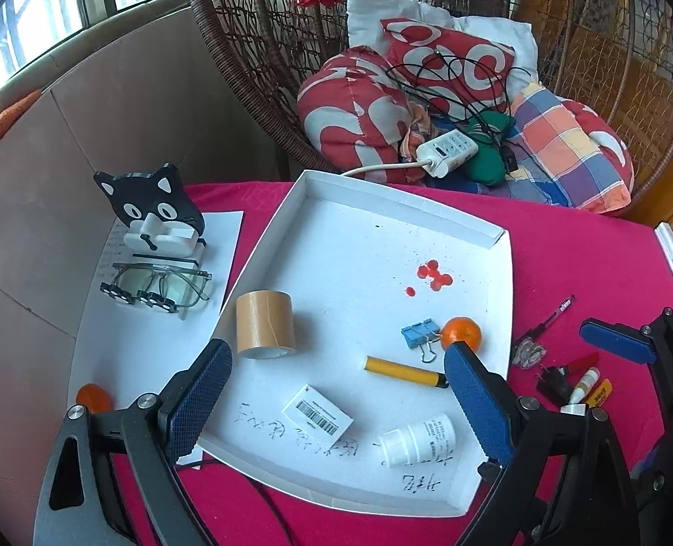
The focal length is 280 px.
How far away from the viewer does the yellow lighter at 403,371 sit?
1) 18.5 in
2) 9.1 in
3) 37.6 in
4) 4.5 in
2) 9.1 in
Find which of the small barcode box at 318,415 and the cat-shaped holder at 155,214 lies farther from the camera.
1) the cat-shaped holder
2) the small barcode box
1) the cat-shaped holder
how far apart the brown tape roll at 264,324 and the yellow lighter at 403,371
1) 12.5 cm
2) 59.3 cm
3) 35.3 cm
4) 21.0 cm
1) 12.5 cm
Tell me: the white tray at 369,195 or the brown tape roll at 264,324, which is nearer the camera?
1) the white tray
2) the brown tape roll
2) the brown tape roll
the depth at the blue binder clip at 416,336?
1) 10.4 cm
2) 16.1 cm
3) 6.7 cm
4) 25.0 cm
4) 25.0 cm
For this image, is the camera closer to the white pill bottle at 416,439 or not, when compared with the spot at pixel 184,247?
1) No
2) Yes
2) Yes
